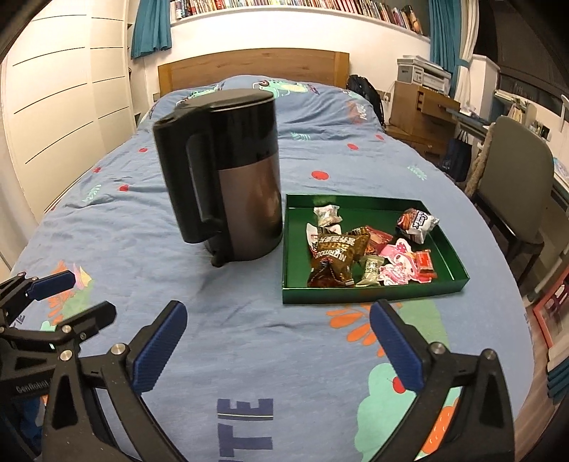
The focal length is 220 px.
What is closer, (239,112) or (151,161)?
(239,112)

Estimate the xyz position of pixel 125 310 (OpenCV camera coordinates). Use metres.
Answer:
(-0.226, 0.106, 0.254)

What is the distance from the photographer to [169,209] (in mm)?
420

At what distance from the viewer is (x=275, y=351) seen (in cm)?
22.1

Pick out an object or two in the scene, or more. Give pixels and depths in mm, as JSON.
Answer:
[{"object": "green tray", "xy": [370, 293], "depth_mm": 257}]

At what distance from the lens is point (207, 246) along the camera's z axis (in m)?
0.338

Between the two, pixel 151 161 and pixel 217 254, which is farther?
pixel 151 161

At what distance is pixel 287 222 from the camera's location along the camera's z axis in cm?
36.9

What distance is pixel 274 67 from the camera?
1310 millimetres

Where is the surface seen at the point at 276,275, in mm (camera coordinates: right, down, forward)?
(-2, 53, 310)

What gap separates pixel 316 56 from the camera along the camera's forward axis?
4.070ft

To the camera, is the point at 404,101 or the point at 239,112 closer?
the point at 239,112

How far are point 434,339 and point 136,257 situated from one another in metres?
0.478

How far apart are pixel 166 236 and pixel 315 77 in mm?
1672

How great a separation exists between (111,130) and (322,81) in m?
1.667

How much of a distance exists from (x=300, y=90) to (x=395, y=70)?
43.64 inches

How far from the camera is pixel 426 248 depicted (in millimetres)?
335

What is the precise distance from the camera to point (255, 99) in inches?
7.94
